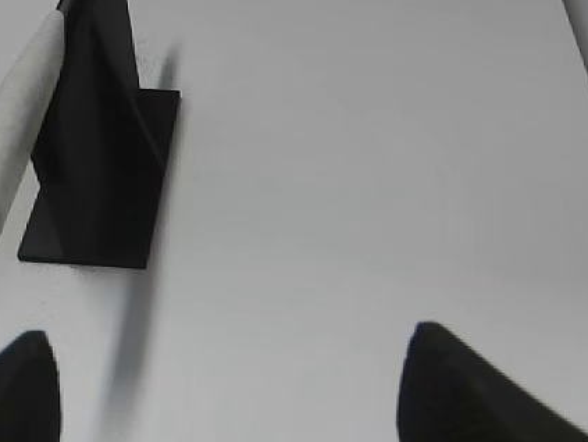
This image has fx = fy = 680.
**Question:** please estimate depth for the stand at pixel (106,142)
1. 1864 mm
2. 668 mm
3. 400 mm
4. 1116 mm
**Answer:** 3

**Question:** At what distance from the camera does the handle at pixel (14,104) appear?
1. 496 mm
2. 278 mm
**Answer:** 2

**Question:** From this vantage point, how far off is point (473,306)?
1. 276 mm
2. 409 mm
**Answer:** 2

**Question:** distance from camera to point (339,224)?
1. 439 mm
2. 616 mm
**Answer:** 1

